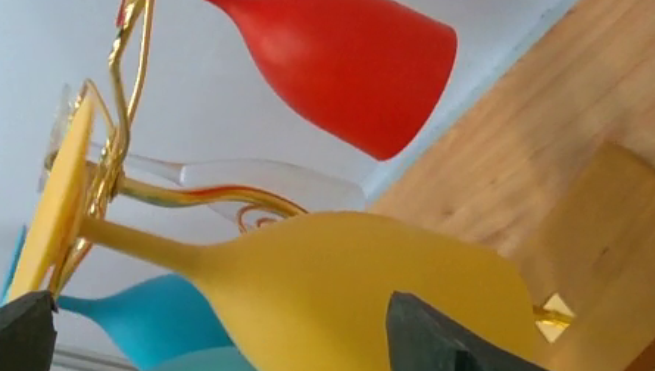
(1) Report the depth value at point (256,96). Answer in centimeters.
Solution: 64.6
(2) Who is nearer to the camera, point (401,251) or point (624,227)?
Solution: point (401,251)
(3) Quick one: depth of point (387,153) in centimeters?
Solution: 36.0
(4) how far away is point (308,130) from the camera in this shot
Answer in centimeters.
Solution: 68.4
